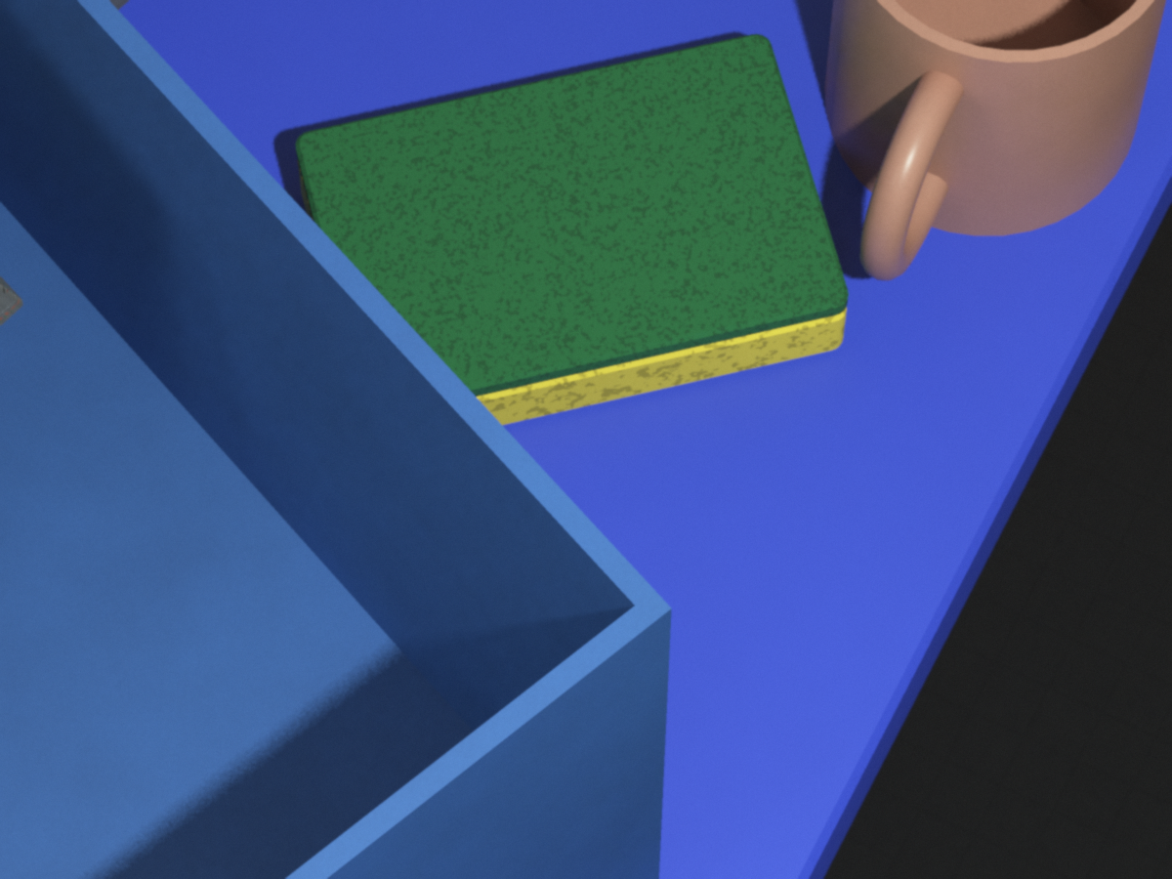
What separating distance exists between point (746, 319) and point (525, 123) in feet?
0.23

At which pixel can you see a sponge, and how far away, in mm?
[591,228], 997 mm

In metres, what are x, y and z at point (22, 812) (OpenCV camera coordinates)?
(-0.124, 0.082, 0.960)

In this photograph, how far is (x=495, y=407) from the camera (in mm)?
992

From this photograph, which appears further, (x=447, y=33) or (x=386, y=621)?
(x=447, y=33)

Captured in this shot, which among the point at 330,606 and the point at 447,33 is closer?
the point at 330,606

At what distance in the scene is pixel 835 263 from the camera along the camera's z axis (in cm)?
99.3

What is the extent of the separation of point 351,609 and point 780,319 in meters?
0.12

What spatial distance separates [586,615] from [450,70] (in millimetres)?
247

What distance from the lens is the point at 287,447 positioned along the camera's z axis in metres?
0.94

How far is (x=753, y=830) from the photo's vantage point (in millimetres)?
961

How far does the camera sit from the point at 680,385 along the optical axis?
1008 mm

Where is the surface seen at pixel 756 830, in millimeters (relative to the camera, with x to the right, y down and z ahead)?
(38, 87, 961)

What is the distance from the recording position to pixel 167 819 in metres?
0.96

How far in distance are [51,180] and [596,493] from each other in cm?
14.3

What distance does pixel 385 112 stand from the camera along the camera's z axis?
103.9cm

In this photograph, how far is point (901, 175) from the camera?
954 millimetres

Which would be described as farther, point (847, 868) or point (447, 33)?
point (847, 868)
